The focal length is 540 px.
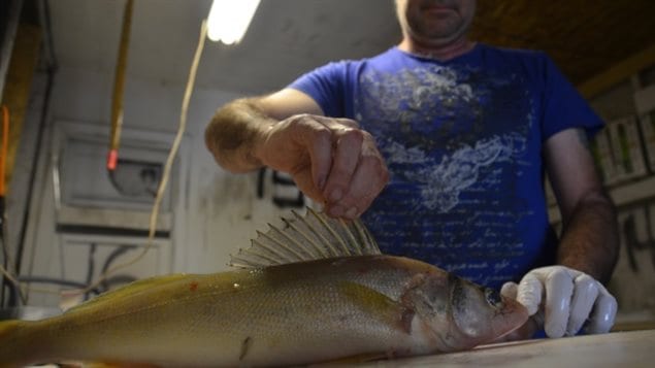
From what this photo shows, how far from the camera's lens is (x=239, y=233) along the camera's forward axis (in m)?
3.45

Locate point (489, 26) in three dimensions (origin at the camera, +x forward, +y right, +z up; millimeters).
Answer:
(2383, 721, 702)

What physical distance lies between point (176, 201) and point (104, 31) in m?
1.07

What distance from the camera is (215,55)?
313 centimetres

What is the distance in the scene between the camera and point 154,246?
126 inches

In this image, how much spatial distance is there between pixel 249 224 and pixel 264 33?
1.23m

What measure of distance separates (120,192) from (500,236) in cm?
264

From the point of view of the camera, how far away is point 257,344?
0.63 meters

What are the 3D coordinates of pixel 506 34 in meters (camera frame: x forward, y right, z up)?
(2.44, 0.82, 0.68)

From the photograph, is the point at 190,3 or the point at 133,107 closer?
the point at 190,3

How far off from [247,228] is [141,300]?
281cm

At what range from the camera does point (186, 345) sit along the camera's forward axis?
0.64 metres

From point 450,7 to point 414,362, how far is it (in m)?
1.18

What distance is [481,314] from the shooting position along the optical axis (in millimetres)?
664

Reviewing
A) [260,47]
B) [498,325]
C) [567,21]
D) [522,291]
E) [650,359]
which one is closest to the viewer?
[650,359]

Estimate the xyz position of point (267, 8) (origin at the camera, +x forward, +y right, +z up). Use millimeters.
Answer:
(2721, -304, 891)

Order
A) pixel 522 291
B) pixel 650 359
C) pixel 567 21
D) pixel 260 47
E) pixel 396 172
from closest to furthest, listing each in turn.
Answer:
1. pixel 650 359
2. pixel 522 291
3. pixel 396 172
4. pixel 567 21
5. pixel 260 47

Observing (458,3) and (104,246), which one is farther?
(104,246)

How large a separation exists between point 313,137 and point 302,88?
0.75 metres

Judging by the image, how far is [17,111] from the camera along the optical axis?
8.11 ft

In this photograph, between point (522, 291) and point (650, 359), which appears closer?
point (650, 359)

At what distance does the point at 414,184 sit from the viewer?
1209 millimetres

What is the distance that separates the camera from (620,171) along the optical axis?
2.57 m
